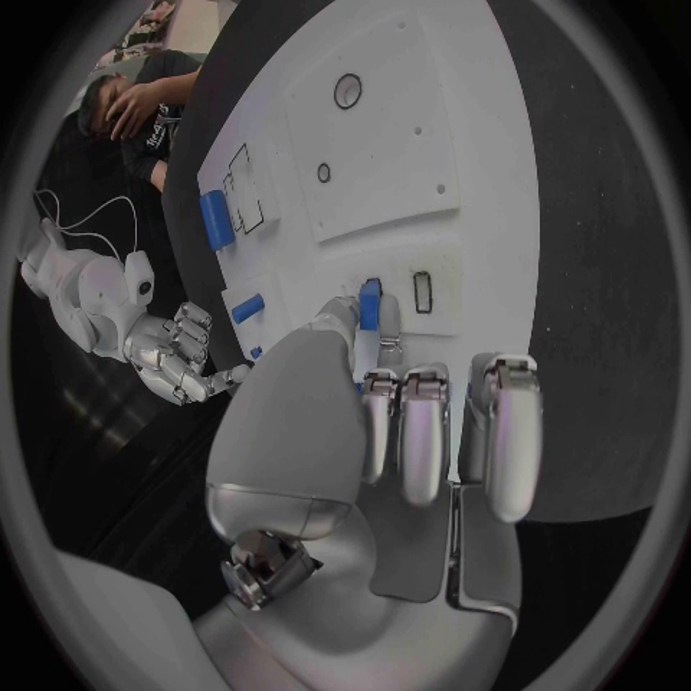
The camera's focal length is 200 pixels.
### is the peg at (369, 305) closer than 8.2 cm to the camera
No.

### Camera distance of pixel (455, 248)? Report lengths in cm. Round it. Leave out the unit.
10

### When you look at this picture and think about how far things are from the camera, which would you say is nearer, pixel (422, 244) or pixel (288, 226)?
pixel (422, 244)

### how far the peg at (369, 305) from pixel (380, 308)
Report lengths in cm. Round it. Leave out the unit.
1

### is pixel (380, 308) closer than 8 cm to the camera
No.

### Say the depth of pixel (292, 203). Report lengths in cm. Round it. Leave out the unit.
15

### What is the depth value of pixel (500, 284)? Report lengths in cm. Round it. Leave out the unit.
10

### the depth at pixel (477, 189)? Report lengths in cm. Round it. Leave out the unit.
8

